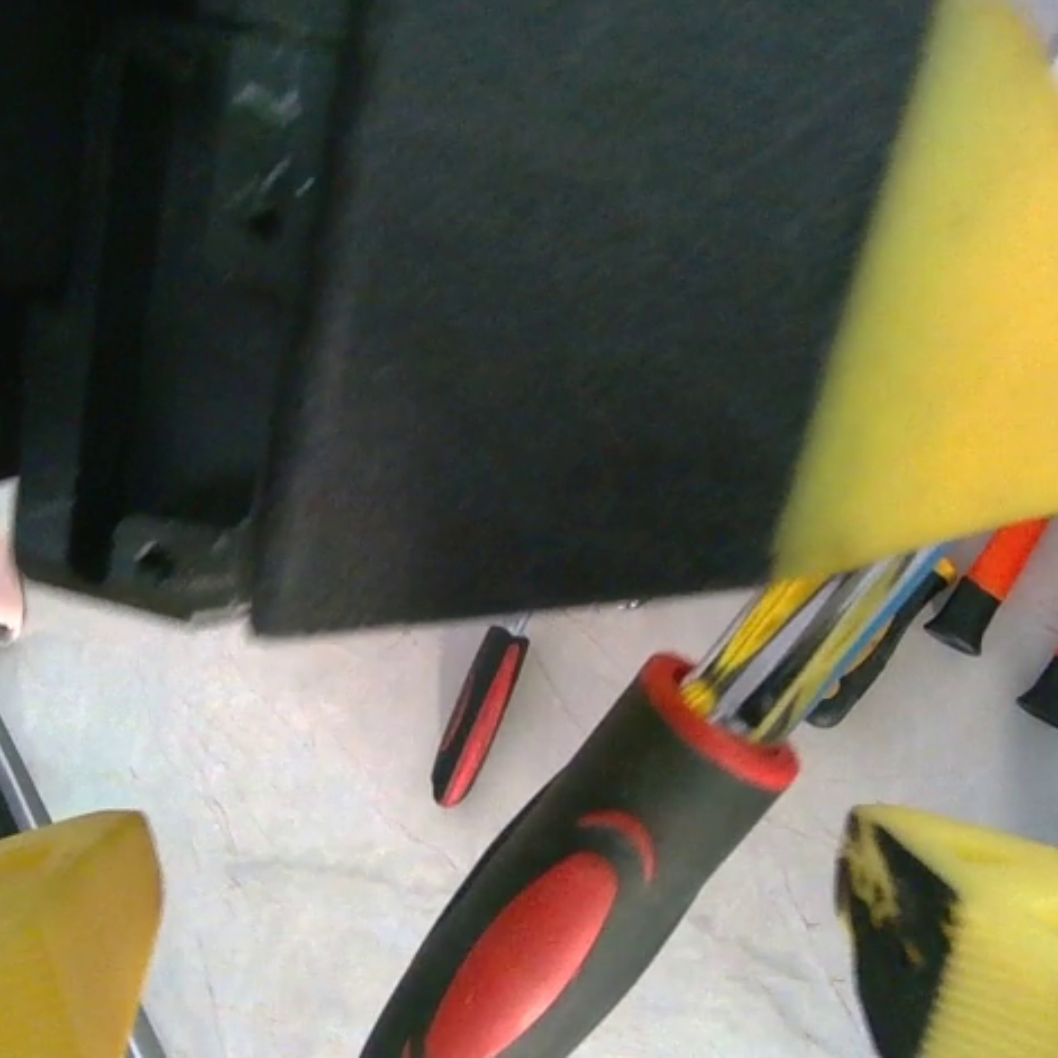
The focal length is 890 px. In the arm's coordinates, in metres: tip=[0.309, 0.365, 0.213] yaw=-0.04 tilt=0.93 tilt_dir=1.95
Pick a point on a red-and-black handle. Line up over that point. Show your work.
Red-and-black handle: pixel (560, 922)
Going straight down, the gripper lands at: (495, 854)
Gap right in the picture ≈ 0.008 m
Gap up in the picture ≈ -0.007 m
Picture right, in the arm's axes = (cos(yaw), sin(yaw)) = (cos(-0.04), sin(-0.04)) = (0.999, -0.040)
Picture up, in the arm's axes = (-sin(yaw), cos(yaw)) = (0.040, 0.999)
Move = gap right × picture right + gap up × picture up = 0.008 × (0.999, -0.040) + (-0.007) × (0.040, 0.999) = (0.008, -0.007) m
New position = tip + move = (0.309, 0.365) + (0.008, -0.007) = (0.317, 0.358) m
Length of the move = √(0.008² + (-0.007)²) = 0.011 m
Lined up to begin with (within 0.02 m)? 0.011 < 0.02, so yes
